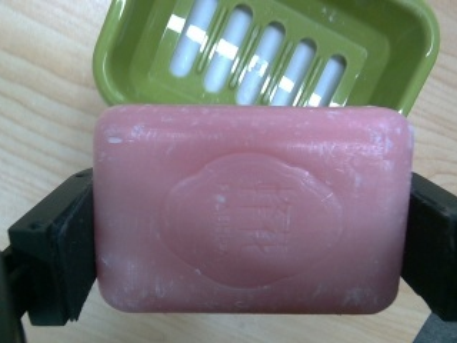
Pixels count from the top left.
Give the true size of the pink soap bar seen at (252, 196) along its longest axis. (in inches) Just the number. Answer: 2.8
